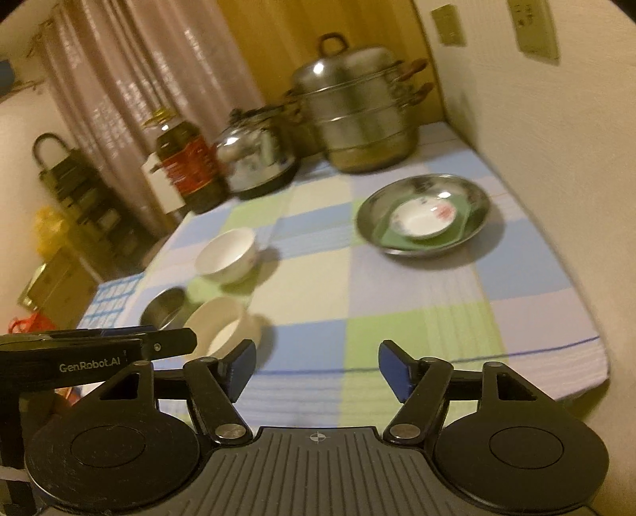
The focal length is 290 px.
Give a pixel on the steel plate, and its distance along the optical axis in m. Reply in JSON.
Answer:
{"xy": [374, 214], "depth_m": 0.480}

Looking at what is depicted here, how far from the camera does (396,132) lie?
1.890ft

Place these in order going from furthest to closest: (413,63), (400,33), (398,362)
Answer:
(400,33) > (413,63) > (398,362)

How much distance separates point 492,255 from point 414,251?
4.40 inches

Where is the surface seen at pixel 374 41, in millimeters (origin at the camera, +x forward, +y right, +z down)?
(617, 158, -634)

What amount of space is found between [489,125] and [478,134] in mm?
87

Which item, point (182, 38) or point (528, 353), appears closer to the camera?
point (528, 353)

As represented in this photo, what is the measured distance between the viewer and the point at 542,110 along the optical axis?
240mm

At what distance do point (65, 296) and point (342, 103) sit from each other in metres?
1.798

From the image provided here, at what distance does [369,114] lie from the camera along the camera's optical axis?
1.783 feet

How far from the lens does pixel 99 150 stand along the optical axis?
1.774 metres

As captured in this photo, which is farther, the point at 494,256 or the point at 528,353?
the point at 494,256

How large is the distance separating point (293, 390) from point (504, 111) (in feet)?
1.693

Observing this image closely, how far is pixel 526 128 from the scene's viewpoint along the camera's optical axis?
30.3 cm

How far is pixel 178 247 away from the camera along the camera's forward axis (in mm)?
750

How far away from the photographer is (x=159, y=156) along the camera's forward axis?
0.735m

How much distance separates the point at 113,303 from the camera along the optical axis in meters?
1.317

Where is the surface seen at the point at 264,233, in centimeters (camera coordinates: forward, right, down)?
(62.3, -11.2, -8.5)
